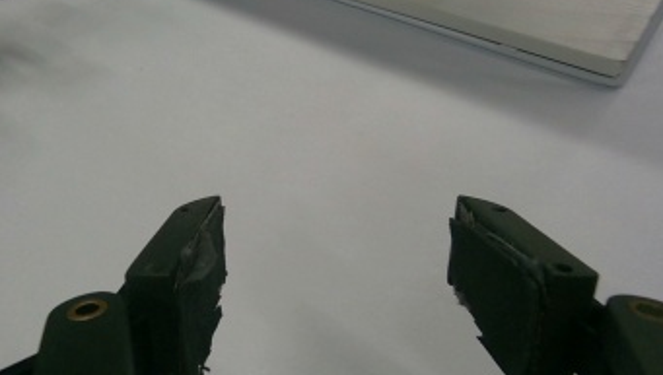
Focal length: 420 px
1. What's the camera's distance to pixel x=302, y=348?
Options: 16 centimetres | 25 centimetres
16 centimetres
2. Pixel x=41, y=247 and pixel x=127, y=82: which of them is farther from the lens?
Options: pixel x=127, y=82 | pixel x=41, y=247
pixel x=127, y=82
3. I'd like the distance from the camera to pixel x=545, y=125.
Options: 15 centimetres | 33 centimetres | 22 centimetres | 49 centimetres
22 centimetres
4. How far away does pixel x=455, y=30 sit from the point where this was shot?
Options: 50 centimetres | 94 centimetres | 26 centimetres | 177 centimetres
26 centimetres
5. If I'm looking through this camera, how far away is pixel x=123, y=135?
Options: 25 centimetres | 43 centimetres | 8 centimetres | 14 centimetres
25 centimetres
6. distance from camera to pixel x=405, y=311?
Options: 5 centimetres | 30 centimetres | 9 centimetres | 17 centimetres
17 centimetres
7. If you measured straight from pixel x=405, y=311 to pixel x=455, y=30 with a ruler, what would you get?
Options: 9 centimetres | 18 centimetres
18 centimetres
